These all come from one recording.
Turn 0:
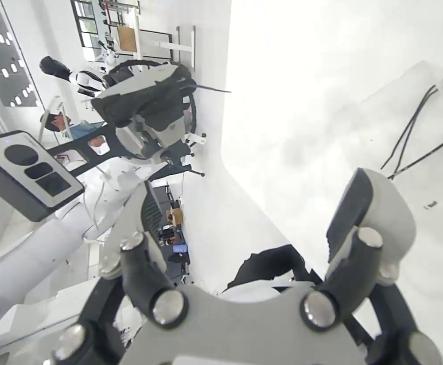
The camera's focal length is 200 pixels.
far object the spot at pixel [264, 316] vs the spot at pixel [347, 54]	The spot at pixel [347, 54].
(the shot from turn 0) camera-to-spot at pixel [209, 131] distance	244.7 cm.
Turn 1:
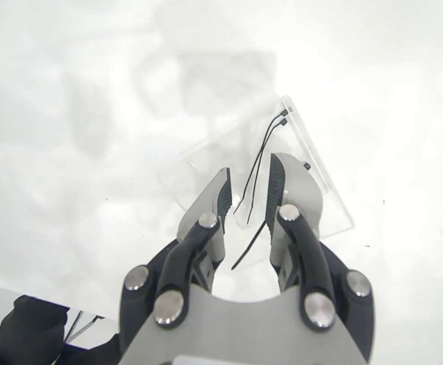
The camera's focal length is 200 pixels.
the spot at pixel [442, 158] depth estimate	12.4 cm.
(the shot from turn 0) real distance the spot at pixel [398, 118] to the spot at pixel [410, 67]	4.8 cm.
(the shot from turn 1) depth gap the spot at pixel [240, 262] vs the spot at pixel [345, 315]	14.1 cm.
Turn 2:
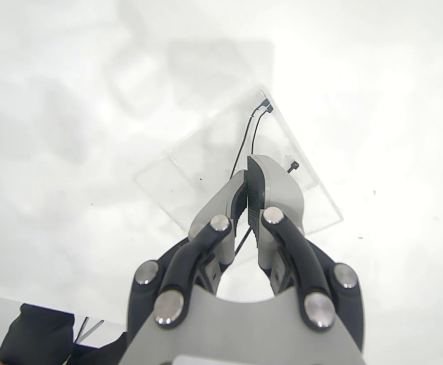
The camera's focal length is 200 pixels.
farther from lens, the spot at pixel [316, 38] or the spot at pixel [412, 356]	The spot at pixel [412, 356].
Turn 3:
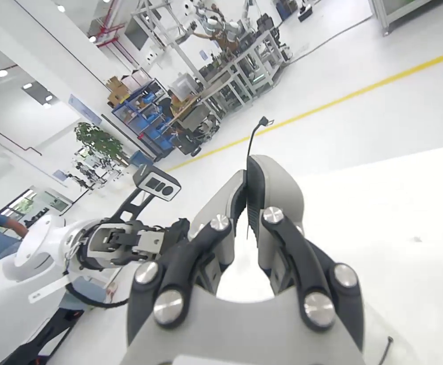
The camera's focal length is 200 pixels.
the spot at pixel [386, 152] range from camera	111.1 cm.
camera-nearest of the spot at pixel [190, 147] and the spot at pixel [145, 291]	The spot at pixel [145, 291].
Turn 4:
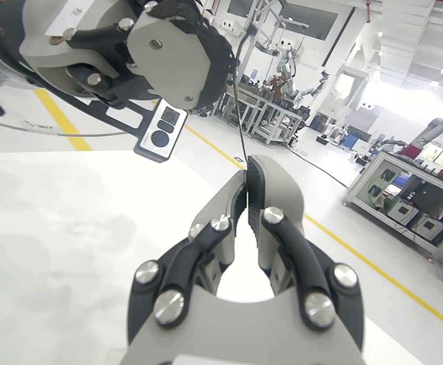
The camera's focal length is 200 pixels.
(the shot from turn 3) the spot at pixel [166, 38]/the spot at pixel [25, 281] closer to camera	The spot at pixel [25, 281].
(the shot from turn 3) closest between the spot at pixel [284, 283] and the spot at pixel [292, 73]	The spot at pixel [284, 283].
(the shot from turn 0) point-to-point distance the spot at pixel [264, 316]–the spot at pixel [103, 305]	5.6 cm.
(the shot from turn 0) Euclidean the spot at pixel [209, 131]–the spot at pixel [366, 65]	233.4 cm.
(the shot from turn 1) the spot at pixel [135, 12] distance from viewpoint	12.6 cm.
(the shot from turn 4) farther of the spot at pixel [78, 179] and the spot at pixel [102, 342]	The spot at pixel [78, 179].
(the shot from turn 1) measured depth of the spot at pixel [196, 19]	12.0 cm.
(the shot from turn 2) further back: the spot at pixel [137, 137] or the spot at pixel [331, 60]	The spot at pixel [137, 137].
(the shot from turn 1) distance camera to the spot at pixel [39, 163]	19.5 cm.
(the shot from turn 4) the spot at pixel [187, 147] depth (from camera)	242.0 cm.
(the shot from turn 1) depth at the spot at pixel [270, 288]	21.4 cm.
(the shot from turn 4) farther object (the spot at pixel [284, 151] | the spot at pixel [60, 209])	The spot at pixel [284, 151].
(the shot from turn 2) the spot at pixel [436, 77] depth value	10.1 cm.
